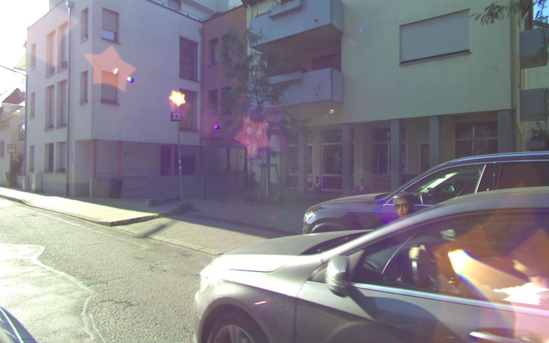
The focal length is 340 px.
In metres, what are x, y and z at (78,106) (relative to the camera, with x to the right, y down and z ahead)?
(-9.46, -3.07, 16.19)

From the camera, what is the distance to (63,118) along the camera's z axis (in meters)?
18.0

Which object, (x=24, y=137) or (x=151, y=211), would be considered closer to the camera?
(x=151, y=211)

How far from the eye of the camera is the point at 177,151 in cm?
2144

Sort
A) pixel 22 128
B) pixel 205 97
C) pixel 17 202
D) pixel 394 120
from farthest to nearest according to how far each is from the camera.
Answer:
1. pixel 22 128
2. pixel 205 97
3. pixel 17 202
4. pixel 394 120

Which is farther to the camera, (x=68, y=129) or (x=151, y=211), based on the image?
(x=68, y=129)

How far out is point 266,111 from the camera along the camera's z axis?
12.6 m

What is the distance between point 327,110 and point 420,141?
390cm

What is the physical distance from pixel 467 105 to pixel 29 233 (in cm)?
1249

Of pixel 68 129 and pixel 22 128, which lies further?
pixel 22 128

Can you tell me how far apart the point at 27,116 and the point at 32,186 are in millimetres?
4863

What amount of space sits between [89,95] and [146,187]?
5.10m

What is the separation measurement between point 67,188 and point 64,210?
5204 mm

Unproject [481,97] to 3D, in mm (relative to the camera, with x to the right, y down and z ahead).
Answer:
(6392, -2213, 10227)

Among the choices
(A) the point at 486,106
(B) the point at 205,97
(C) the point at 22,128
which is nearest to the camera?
(A) the point at 486,106

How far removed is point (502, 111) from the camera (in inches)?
391

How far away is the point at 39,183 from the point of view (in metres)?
19.2

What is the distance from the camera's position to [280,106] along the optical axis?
13.4m

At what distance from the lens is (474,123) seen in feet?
49.4

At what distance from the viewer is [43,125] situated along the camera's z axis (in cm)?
1931

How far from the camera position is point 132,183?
17.0 m

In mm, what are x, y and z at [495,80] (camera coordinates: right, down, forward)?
(6693, -2692, 9997)

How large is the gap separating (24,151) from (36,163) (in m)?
2.02
